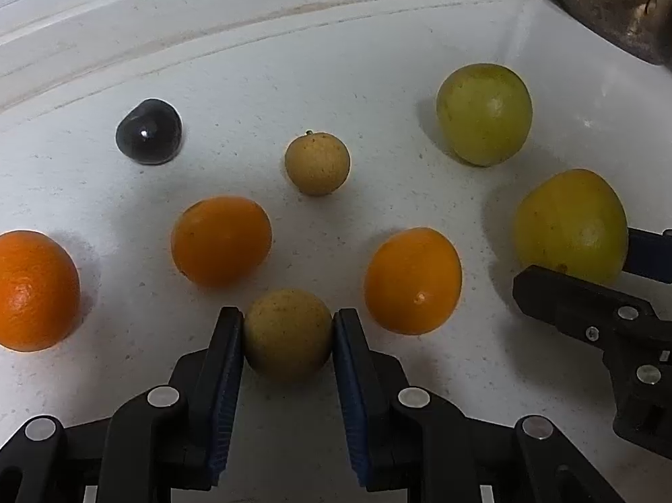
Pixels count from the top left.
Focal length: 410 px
<question>Thinking about their actual sizes, which is smaller, the green round fruit seen at <485, 103> or the small brown round fruit seen at <316, 161>?</question>
<answer>The small brown round fruit.</answer>
<question>Someone wants to drag the green round fruit seen at <485, 103> to the small dark fruit seen at <148, 136>. Do they drag it right or left in the picture?</question>
<answer>Left.</answer>
<question>Compared with the green round fruit seen at <485, 103>, which side is the small brown round fruit seen at <316, 161> on in the image, left or right?</question>
<answer>Left.</answer>
